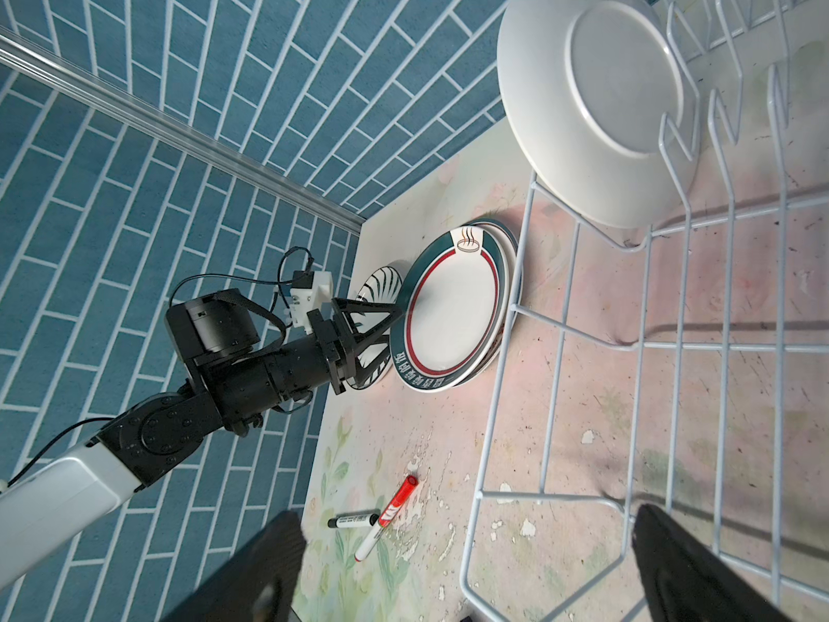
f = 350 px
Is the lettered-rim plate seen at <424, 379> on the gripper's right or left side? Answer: left
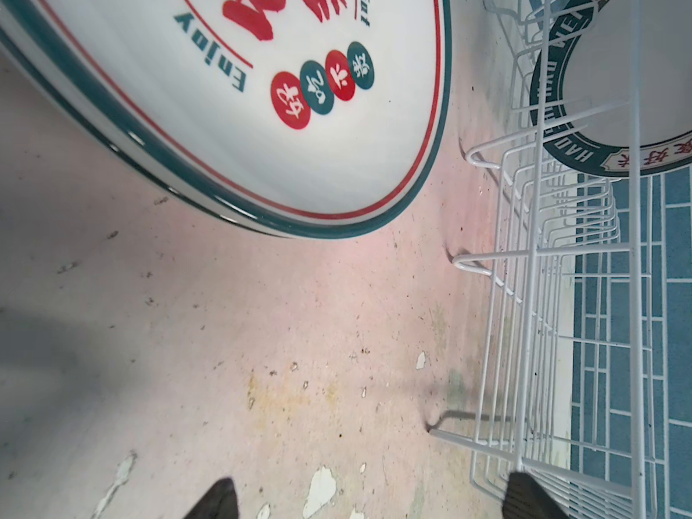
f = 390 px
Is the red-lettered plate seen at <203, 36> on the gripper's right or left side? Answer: left
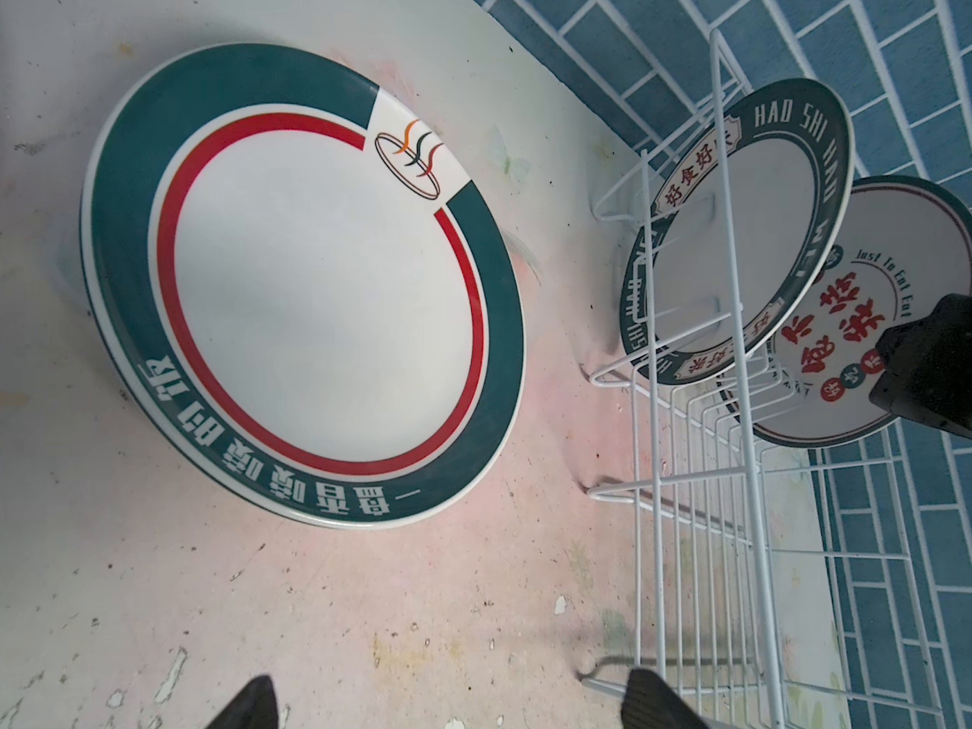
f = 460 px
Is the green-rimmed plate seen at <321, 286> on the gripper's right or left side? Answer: left
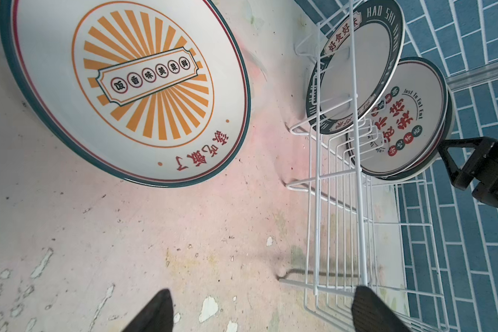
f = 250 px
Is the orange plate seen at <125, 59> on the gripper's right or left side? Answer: left
